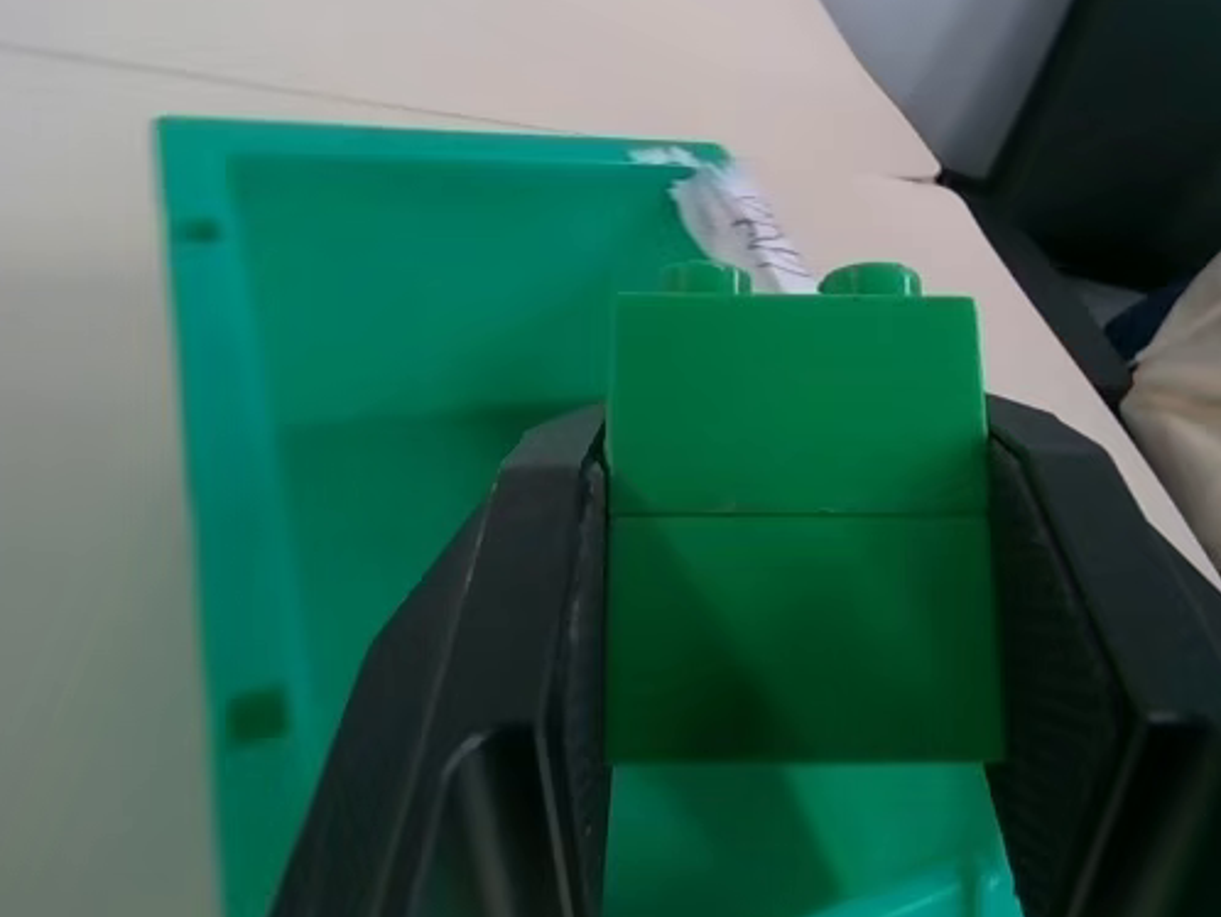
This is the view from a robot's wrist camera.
How wide is the green block from the gripper's point of view (centimetres)? Answer: 1.9
Guess how far the green block is from the lens. (Unit: centimetres) Answer: 8.0
length the green block please
(Unit: centimetres) Answer: 3.2
